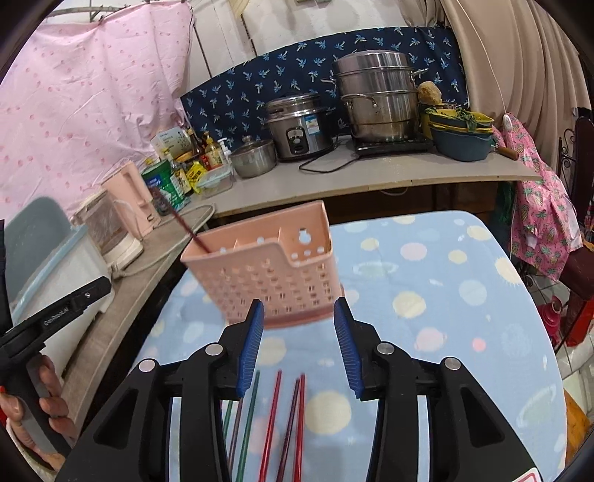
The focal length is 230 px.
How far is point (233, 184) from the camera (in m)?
0.856
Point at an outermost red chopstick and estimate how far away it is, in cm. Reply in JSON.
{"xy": [279, 373], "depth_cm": 25.9}
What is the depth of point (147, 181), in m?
0.698
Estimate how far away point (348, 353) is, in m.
0.086
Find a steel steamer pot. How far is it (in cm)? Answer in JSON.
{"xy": [376, 86], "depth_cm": 54.4}
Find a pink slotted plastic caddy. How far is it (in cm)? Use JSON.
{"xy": [277, 258], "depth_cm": 25.2}
